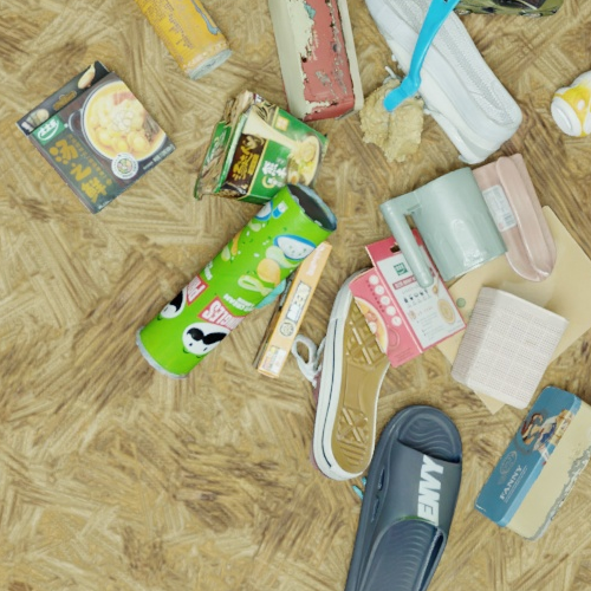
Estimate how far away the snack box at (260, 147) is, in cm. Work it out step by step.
Endpoints: (250, 91), (212, 195)
Physical span ~ 11.8 cm
Span in pixels = sqrt((250 - 212)**2 + (195 - 91)**2) = 111 px
Focal length ~ 1080 px
Depth = focal length * physical span / span in pixels = 1080 * 11.8 / 111 = 114.8 cm
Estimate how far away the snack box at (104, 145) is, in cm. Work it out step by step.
Endpoints: (59, 89), (135, 182)
Physical span ~ 12.6 cm
Span in pixels = sqrt((135 - 59)**2 + (182 - 89)**2) = 120 px
Depth = focal length * physical span / span in pixels = 1080 * 12.6 / 120 = 113.4 cm
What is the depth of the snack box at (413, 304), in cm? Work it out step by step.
Endpoints: (377, 241), (430, 348)
Physical span ~ 13.0 cm
Span in pixels = sqrt((430 - 377)**2 + (348 - 241)**2) = 119 px
Depth = focal length * physical span / span in pixels = 1080 * 13.0 / 119 = 118.0 cm
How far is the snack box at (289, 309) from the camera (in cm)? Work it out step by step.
Endpoints: (319, 244), (265, 375)
Physical span ~ 15.4 cm
Span in pixels = sqrt((319 - 265)**2 + (375 - 244)**2) = 142 px
Depth = focal length * physical span / span in pixels = 1080 * 15.4 / 142 = 117.1 cm
